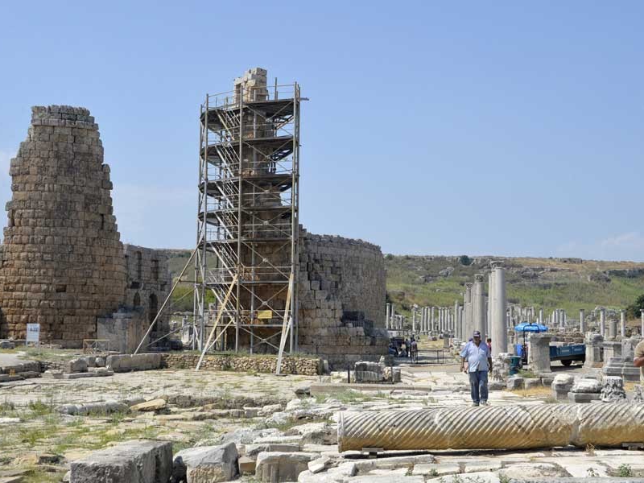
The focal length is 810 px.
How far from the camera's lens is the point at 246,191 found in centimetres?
2846

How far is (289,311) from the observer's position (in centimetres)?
2619

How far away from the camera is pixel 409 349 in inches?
1276

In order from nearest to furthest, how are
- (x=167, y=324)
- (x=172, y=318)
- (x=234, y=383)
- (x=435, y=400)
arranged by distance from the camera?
(x=435, y=400)
(x=234, y=383)
(x=167, y=324)
(x=172, y=318)

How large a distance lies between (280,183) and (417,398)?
14.3 m

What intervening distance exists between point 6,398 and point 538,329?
2178 centimetres

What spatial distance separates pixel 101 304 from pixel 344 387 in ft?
48.7

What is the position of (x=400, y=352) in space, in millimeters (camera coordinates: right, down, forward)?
(3303, 4693, 34101)

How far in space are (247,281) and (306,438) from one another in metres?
17.5

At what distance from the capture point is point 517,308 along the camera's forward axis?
6248cm

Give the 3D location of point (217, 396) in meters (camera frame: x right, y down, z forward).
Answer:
(-2.14, 3.18, 16.59)

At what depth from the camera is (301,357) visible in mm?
24104

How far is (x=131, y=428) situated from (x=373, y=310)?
70.6 feet

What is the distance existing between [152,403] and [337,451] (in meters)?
7.22

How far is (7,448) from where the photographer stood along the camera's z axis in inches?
395

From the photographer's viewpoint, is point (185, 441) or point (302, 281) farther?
point (302, 281)

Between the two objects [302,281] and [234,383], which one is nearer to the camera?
[234,383]

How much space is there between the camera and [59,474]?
336 inches

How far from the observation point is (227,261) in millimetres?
28231

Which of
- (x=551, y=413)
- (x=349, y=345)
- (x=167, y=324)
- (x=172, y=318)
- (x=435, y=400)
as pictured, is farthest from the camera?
(x=172, y=318)

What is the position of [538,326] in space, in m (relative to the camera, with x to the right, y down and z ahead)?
(8.68, 3.40, 32.47)

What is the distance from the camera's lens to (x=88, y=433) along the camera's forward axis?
11.6 metres

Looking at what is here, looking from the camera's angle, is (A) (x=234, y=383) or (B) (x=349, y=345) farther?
(B) (x=349, y=345)
